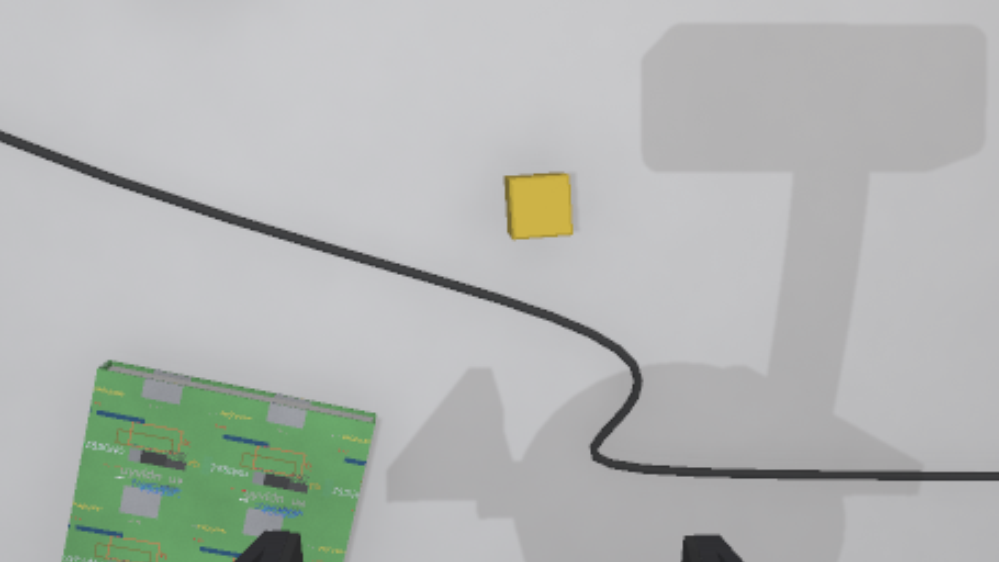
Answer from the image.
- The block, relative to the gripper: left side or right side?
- right
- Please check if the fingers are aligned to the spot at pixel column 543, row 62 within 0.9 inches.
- no
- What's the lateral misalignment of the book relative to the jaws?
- left 6.0 inches
